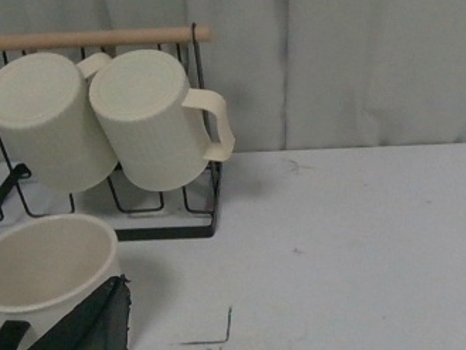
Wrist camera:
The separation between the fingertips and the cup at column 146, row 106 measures three hundred thirty-nine millimetres.
